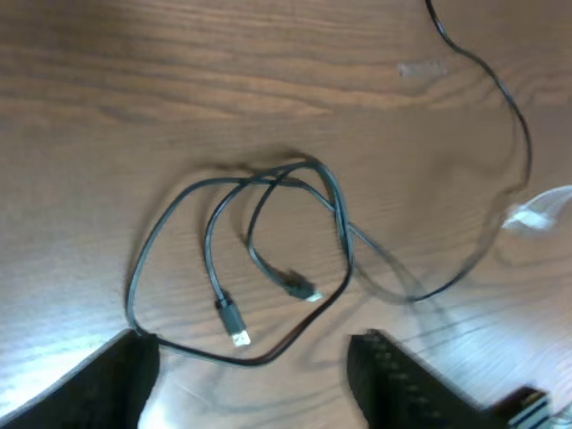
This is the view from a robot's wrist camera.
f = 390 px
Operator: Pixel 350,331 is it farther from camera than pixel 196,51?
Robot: yes
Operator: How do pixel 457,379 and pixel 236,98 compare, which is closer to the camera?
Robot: pixel 236,98
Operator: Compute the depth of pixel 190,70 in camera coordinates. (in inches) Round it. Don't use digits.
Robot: twelve inches
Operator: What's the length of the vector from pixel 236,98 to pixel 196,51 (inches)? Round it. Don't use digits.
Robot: two inches
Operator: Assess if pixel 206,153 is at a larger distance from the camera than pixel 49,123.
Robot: yes
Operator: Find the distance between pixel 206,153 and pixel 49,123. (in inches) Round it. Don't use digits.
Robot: four inches
